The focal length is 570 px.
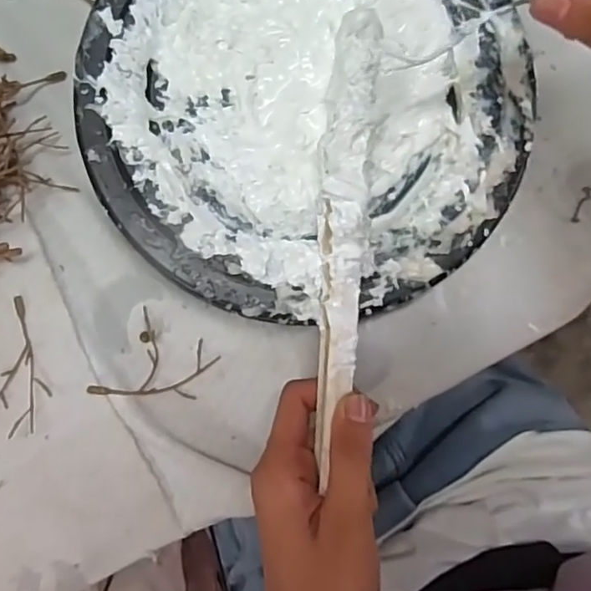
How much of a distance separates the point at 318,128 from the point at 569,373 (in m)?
0.98

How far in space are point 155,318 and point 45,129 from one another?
14.5cm

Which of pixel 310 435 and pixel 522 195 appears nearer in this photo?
pixel 310 435

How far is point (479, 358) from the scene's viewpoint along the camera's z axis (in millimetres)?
384

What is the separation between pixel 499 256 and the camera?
0.38 m

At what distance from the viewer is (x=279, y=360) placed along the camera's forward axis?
37.7cm

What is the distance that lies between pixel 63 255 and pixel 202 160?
0.11 meters

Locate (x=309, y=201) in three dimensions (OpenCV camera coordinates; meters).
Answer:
(0.008, -0.059, 0.342)

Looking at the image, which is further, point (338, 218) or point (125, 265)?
point (125, 265)

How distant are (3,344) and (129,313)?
8.4cm

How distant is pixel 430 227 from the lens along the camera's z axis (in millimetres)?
334

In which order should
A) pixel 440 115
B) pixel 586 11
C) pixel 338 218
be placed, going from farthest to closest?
pixel 440 115 > pixel 338 218 > pixel 586 11

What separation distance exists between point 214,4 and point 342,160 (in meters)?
0.13

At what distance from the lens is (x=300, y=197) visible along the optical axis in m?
0.34

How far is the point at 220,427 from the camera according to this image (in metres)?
0.38

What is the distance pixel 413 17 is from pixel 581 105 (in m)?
0.14

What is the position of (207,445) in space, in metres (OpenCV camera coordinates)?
(-0.057, 0.092, 0.374)

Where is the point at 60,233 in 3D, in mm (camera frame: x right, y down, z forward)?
(-155, -41, 359)

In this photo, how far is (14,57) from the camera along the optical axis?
1.130 feet

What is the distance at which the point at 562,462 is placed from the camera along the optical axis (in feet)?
1.51

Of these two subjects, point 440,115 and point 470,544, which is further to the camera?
point 470,544

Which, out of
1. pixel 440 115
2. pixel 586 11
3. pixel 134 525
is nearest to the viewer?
pixel 586 11

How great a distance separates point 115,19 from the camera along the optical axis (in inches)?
12.50
